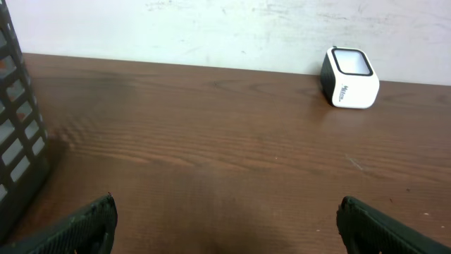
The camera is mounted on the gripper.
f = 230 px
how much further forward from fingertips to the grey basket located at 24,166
About 14.1 centimetres along the axis.
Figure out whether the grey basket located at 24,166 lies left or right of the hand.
Pretty sure it's left.
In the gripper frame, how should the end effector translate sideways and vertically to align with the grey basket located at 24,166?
Shift 23.2 centimetres to the left and 8.1 centimetres down.
